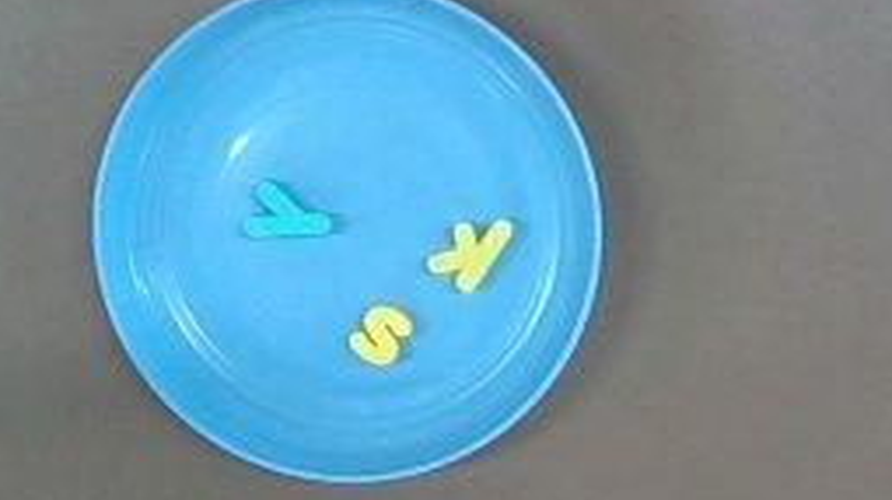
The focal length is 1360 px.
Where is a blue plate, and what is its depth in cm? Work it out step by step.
Position in the image: (309, 141)
Endpoints: (96, 230), (599, 230)
Size in pixels = 599 - 96 = 503 px
True size: about 19.7 cm
Distance from the camera = focal length * true size / size in pixels = 1360 * 19.7 / 503 = 53.3 cm
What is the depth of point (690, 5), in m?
0.542
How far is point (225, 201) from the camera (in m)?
0.543
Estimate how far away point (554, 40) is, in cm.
54.3
